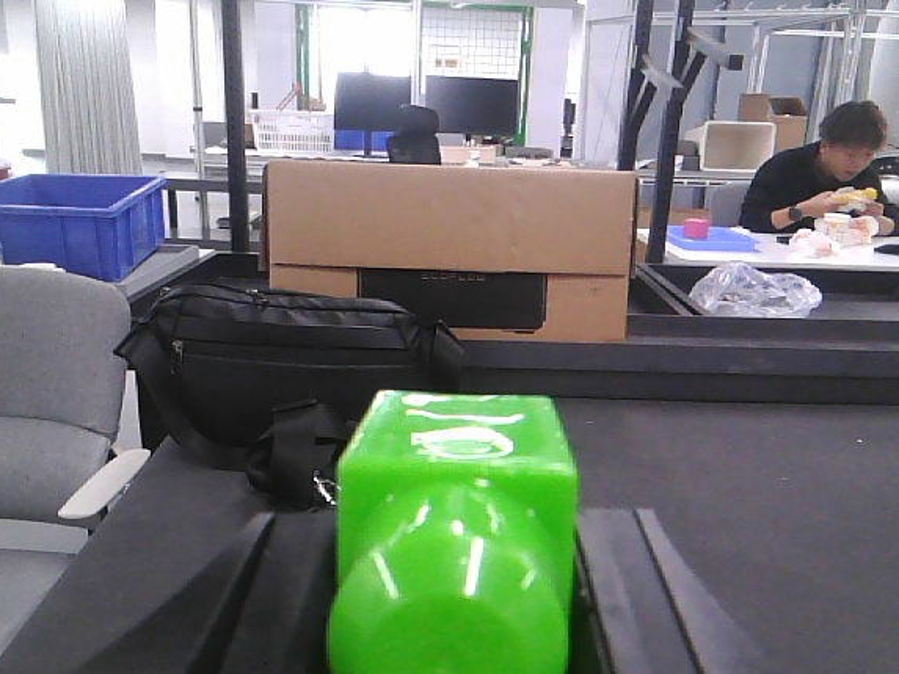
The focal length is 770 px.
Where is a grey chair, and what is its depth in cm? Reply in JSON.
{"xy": [27, 408], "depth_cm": 119.6}
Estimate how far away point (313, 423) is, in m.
0.767
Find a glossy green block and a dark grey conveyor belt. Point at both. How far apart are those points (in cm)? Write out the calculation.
Glossy green block: at (455, 472), depth: about 9.1 cm
Dark grey conveyor belt: at (772, 502), depth: about 76.2 cm
Gap in the image plane: about 35.6 cm
Depth gap = 76.2 - 9.1 = 67.1 cm
Distance = sqrt(gap in the image plane^2 + depth gap^2) = sqrt(35.6^2 + 67.1^2) = 76.0 cm
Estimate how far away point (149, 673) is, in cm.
7.3
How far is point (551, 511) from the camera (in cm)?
9.1
